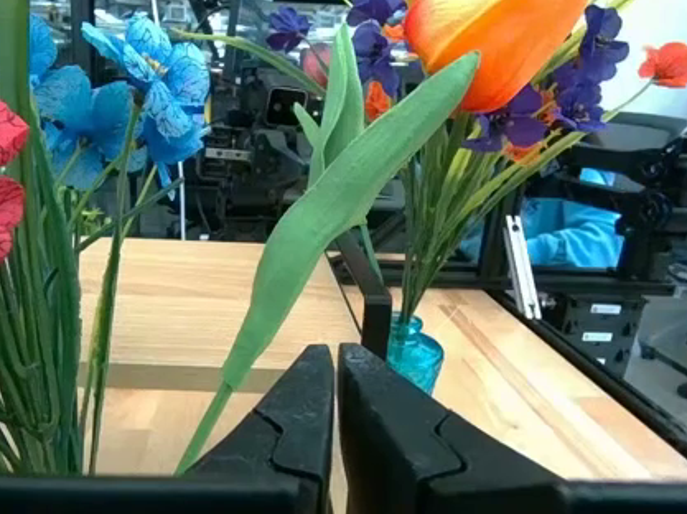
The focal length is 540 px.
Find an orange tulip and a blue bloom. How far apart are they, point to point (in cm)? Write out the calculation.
Orange tulip: at (503, 17), depth ≈ 12.1 cm
Blue bloom: at (167, 70), depth ≈ 14.3 cm
Gap across the image ≈ 8.1 cm
Depth gap = 14.3 - 12.1 = 2.2 cm
Total distance = √(gap across the image² + depth gap²) = √(8.1² + 2.2²) = 8.4 cm
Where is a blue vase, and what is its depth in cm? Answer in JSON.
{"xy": [415, 350], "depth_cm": 39.2}
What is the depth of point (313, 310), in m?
0.28
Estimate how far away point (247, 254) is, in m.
0.37
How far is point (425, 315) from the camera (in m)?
0.69
